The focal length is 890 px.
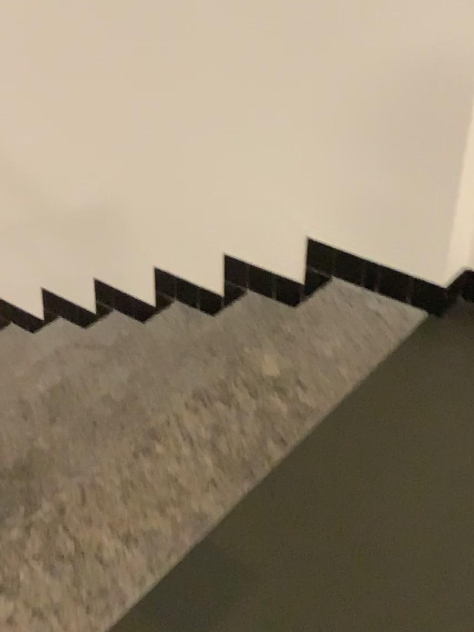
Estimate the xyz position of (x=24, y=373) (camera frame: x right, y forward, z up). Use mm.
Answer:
(-693, 2974, -184)

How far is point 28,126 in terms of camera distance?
3.13 metres

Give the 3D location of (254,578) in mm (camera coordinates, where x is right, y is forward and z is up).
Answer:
(33, 1684, -479)

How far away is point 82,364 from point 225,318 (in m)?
0.53

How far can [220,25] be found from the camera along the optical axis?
7.95 ft

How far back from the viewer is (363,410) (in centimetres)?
207

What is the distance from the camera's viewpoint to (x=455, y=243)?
7.71 feet

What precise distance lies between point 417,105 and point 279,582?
117 cm

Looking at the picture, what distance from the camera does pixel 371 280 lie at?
8.26 ft

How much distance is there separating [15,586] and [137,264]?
1584mm

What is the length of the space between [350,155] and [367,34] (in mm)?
334

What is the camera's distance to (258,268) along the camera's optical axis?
2.76 metres

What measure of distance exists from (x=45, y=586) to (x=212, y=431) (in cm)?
50

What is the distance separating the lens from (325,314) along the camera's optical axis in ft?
7.93

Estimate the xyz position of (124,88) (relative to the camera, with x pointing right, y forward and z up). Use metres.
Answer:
(-0.35, 2.76, 0.71)

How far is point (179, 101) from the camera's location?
265cm

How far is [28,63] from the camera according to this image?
117 inches
